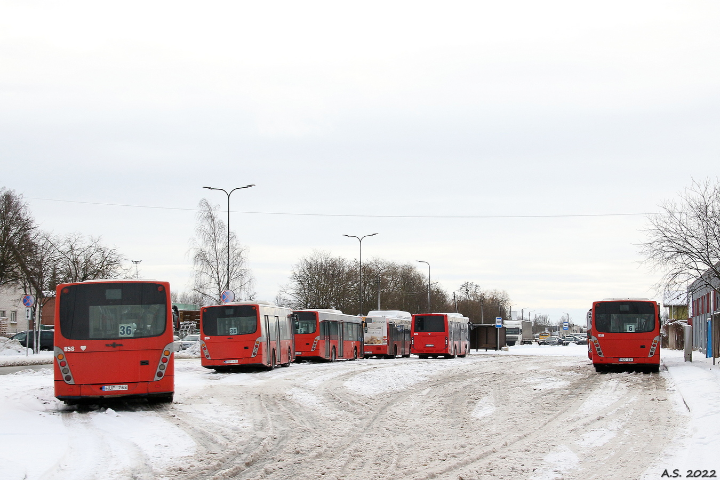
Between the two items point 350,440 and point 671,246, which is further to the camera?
point 671,246

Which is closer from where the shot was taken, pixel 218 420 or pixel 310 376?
pixel 218 420

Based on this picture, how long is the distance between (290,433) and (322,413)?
8.31 ft

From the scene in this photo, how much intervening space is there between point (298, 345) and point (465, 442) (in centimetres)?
2569

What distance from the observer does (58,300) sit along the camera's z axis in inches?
559

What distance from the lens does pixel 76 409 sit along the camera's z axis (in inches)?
553

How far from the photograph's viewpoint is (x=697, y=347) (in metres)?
58.0

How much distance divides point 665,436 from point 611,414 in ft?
8.84

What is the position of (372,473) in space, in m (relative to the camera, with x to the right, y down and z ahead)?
(0.13, 2.56, 8.07)

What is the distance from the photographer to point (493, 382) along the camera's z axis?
67.1 feet

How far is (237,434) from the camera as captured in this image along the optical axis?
35.9 feet

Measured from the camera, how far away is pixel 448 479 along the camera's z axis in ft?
25.4

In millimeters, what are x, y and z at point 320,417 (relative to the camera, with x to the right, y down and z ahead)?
(-692, 3132, 13016)

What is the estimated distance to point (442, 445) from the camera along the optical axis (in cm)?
992

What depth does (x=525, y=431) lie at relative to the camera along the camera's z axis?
11023 mm

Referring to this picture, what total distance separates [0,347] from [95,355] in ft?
121

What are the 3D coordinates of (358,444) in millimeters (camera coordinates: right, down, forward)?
(-18, 2785, 10062)

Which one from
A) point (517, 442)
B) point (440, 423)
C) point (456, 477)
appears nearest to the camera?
point (456, 477)

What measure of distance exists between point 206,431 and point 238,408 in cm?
309

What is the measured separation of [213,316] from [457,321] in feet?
77.9

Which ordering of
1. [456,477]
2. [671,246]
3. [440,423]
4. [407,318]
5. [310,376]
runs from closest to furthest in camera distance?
[456,477]
[440,423]
[310,376]
[671,246]
[407,318]

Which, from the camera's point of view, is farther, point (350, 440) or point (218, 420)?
point (218, 420)

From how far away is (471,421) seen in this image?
1230cm
